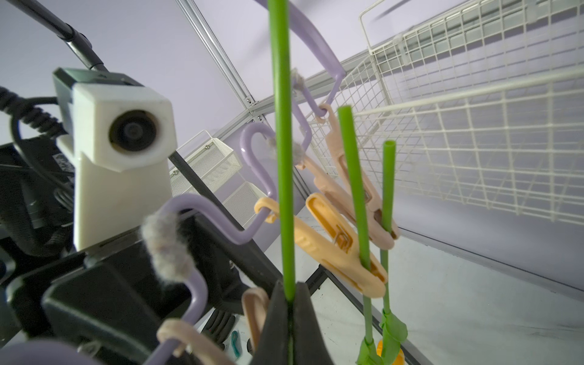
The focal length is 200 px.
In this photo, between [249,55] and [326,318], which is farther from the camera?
[249,55]

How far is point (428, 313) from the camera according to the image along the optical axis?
365mm

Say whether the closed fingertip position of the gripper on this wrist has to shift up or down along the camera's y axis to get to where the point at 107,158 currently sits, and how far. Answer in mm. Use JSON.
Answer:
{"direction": "up", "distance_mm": 59}

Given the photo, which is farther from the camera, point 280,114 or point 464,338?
point 464,338

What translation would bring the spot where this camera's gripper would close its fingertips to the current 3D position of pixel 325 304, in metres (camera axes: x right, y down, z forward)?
(0.087, 0.222, 0.381)

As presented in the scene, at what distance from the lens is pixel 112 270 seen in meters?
0.093

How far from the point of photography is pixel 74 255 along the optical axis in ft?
0.339

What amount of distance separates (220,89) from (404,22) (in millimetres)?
540

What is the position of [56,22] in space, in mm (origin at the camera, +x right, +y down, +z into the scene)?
(-253, -158, 222)

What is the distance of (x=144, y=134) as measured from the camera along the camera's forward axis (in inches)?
3.97

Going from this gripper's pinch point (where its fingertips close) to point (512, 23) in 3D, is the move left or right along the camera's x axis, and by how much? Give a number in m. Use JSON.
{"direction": "right", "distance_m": 0.190}

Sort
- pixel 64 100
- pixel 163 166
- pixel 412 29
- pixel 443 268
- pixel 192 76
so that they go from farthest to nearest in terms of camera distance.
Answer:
1. pixel 192 76
2. pixel 443 268
3. pixel 412 29
4. pixel 163 166
5. pixel 64 100

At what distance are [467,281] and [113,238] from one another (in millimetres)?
509

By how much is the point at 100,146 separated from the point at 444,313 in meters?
0.495

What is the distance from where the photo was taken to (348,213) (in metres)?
0.114

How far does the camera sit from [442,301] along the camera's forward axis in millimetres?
366

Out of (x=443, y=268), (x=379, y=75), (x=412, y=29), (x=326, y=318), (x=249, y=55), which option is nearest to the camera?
(x=412, y=29)

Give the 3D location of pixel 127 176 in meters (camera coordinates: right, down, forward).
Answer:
(-0.084, -0.001, 0.107)

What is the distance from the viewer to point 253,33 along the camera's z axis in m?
0.465

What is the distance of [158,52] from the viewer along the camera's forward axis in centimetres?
55.2

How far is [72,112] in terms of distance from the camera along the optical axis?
88 mm

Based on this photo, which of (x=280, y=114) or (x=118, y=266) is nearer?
(x=280, y=114)

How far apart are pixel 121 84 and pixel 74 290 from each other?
3.33 inches

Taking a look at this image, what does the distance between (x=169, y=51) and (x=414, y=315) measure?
81.3 centimetres

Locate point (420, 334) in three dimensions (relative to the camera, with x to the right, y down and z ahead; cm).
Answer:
(22.5, 24.9, 35.0)

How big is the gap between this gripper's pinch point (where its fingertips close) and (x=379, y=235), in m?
0.056
